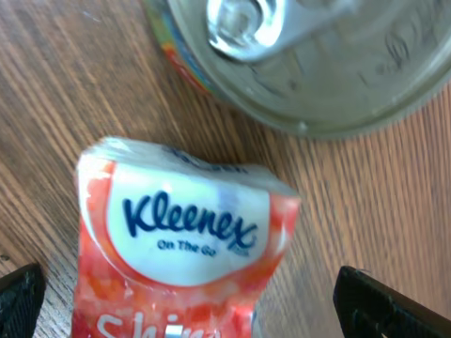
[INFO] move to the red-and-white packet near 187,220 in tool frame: Right 0.00 metres, up 0.03 metres, back 0.02 metres.
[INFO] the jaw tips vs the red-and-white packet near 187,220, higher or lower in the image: Lower.
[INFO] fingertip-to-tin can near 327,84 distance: 0.07 metres.
